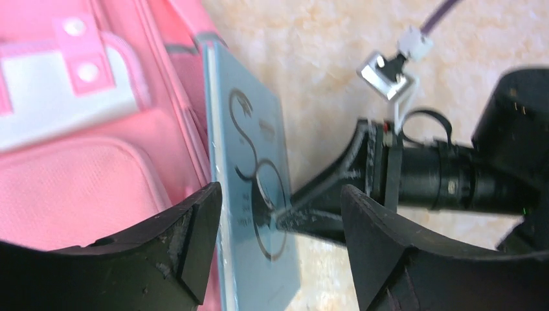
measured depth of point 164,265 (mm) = 79
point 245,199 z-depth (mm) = 202
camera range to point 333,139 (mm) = 347
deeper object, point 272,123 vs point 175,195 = point 272,123
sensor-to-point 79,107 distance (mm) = 177
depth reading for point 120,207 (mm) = 164
